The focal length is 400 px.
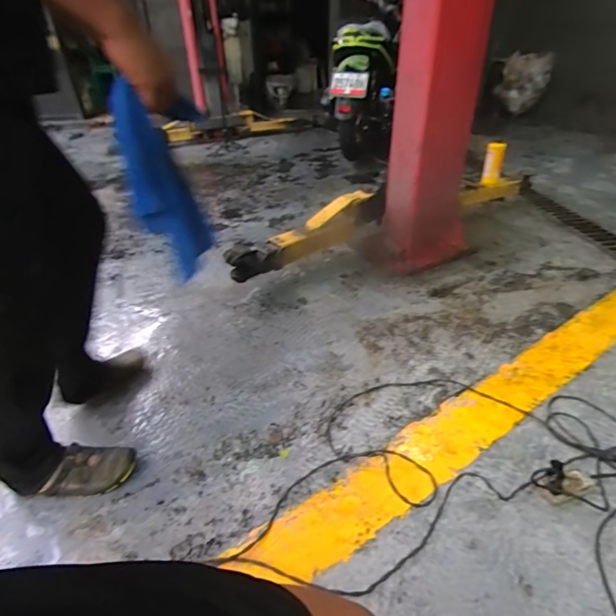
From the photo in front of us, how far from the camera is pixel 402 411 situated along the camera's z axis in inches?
47.07

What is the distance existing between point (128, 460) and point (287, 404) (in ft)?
1.474

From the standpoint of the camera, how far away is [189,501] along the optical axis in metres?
0.975

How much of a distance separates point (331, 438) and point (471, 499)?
0.373 metres

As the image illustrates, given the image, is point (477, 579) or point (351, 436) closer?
point (477, 579)

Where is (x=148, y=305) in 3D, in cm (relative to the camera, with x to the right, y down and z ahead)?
(-66.5, -1.0, 168.4)

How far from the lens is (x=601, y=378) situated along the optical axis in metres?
1.302

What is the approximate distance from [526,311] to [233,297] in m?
1.202

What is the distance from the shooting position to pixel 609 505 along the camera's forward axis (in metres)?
0.949

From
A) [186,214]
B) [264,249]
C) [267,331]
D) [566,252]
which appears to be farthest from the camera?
[566,252]

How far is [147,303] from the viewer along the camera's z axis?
169.8 cm

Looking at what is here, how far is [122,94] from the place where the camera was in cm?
54.9

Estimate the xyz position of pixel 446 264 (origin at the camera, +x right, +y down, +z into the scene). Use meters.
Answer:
(0.646, -0.201, 1.891)

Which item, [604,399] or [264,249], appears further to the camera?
[264,249]

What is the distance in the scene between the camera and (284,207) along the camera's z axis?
265.8 centimetres

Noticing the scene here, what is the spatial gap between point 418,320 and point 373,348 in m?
0.251

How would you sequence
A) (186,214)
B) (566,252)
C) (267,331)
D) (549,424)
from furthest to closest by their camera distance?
(566,252), (267,331), (549,424), (186,214)

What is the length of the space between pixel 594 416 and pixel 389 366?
1.959 ft

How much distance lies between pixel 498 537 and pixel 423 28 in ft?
5.259

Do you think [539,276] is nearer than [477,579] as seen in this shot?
No

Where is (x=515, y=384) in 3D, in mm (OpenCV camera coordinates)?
(650, 241, 1270)

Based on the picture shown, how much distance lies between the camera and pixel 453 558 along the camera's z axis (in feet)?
2.815

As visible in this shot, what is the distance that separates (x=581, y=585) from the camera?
825 mm
